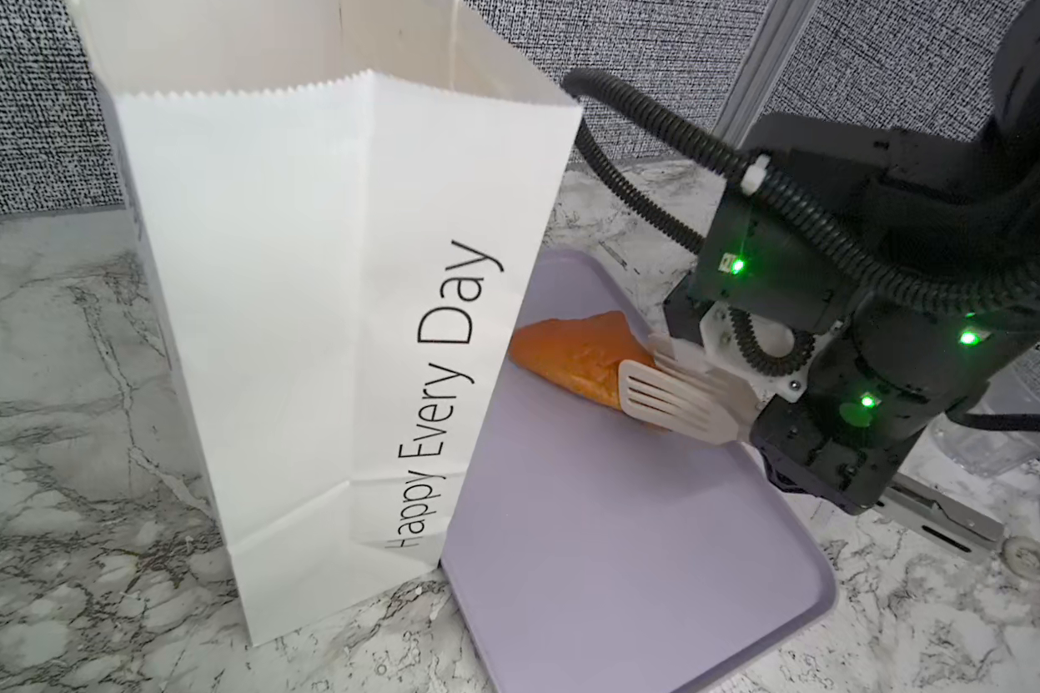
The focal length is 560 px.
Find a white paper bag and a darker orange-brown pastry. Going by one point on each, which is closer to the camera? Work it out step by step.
White paper bag: at (344, 138), depth ≈ 13.0 cm
Darker orange-brown pastry: at (577, 350), depth ≈ 44.0 cm
Depths: 13.0 < 44.0
Closer: white paper bag
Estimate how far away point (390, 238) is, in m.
0.157
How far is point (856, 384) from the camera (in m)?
0.255
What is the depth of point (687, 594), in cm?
37.8
